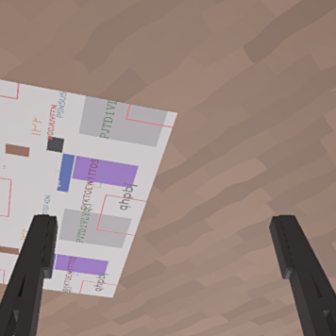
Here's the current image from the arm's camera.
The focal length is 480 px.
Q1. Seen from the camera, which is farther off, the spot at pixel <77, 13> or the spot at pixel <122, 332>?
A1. the spot at pixel <122, 332>

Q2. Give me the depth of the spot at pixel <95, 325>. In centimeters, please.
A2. 46.6cm

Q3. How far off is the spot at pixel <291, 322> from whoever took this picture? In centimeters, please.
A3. 47.5cm

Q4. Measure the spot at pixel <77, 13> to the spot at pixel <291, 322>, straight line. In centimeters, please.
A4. 36.1cm

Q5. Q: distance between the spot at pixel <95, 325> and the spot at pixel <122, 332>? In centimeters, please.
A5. 2.9cm

